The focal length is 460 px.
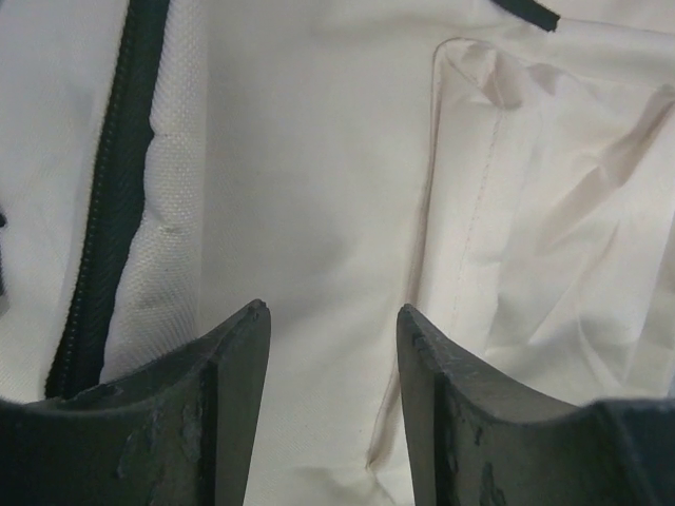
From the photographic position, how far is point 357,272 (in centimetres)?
21.2

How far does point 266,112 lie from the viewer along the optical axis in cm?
18.4

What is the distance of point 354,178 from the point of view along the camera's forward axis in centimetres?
20.2

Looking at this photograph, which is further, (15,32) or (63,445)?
(15,32)

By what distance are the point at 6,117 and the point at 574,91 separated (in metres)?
0.248

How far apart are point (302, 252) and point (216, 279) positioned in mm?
38

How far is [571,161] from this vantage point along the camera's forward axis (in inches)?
9.64

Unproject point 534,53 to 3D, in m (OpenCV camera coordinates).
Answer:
(0.098, -0.099, 0.222)

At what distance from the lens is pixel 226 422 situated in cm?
9.7

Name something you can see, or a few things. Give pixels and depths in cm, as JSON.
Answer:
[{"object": "black zipper", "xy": [110, 211], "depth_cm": 10.8}]

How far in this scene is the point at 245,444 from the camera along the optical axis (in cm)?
11.7

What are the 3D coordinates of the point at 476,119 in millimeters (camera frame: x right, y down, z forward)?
(61, -58, 198)

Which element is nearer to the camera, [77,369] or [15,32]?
[77,369]

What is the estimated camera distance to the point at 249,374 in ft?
0.392

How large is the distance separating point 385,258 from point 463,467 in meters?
0.156

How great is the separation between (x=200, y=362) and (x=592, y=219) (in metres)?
0.233

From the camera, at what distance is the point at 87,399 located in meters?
0.072

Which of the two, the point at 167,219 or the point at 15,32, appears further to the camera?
the point at 15,32
